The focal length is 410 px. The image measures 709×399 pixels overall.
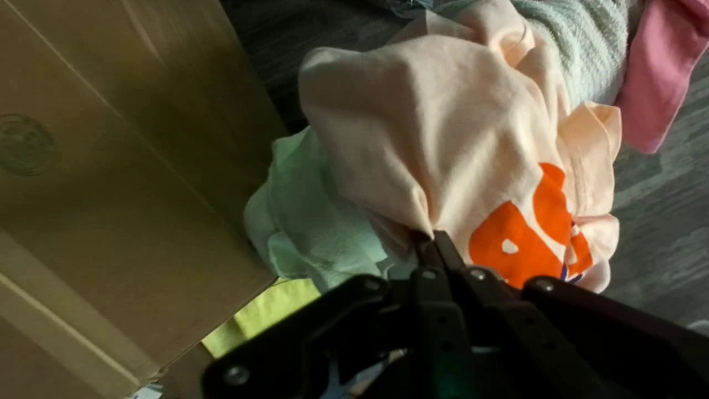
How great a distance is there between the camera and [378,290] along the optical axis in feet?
0.390

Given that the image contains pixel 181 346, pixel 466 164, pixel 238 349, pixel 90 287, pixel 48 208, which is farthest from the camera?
pixel 181 346

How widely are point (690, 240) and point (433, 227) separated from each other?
6.562 feet

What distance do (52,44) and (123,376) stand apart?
1.019 ft

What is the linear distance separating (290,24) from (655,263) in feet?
5.518

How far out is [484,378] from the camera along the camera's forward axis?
8.6cm

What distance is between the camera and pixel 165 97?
484 millimetres

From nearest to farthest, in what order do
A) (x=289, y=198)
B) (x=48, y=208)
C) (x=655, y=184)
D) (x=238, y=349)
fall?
1. (x=238, y=349)
2. (x=289, y=198)
3. (x=48, y=208)
4. (x=655, y=184)

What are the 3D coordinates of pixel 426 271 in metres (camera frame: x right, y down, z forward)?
(0.022, 0.022, 0.129)

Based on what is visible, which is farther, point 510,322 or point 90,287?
point 90,287

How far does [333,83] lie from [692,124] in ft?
6.016

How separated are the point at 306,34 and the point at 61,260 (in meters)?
1.047

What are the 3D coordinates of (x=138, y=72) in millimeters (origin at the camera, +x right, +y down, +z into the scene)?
(-244, -144, 456)

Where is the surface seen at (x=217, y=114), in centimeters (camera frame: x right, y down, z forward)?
(-20.2, -12.7, 59.3)

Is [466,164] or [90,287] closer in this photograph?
[466,164]

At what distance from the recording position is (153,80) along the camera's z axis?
48.3 cm

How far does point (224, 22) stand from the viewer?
0.560 metres

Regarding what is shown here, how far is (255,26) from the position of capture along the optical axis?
3.969ft

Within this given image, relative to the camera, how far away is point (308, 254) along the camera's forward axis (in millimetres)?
307

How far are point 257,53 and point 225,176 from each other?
0.882 meters

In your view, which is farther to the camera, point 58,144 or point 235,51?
point 235,51

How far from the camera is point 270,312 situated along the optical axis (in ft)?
2.219

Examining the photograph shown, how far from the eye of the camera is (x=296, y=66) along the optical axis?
126.4 cm
